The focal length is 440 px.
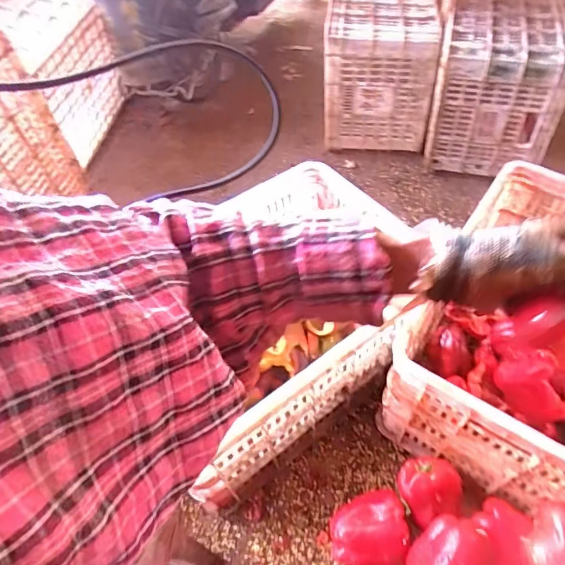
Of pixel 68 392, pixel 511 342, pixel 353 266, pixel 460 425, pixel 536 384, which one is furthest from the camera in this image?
pixel 511 342

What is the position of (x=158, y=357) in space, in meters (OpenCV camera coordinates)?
(-0.064, 0.039, 0.239)

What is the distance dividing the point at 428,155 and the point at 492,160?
172 mm

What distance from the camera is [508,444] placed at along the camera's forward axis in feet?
1.850

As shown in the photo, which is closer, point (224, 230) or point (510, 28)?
point (224, 230)

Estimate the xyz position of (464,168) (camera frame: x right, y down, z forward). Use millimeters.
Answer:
(517, -321, 1198)

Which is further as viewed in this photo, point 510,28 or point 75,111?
point 75,111

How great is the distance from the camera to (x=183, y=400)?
254 mm

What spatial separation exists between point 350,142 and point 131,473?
1285mm

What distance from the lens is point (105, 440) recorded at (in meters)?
0.219

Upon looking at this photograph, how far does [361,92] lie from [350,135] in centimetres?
17.2

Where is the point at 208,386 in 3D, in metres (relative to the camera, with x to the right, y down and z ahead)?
(-0.042, 0.062, 0.267)

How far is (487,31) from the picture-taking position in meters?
1.018

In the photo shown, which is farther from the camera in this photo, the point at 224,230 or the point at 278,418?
the point at 278,418

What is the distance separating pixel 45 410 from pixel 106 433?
3.4cm

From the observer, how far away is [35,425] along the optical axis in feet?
0.626

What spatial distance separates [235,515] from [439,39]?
1.143 metres

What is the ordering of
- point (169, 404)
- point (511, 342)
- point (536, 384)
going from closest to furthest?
point (169, 404) < point (536, 384) < point (511, 342)

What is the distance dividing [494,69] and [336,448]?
35.21 inches

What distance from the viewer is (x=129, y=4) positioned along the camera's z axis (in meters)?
1.334

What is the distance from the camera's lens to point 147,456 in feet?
0.782

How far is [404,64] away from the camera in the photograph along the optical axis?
110.5 centimetres

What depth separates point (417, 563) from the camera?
0.609 metres
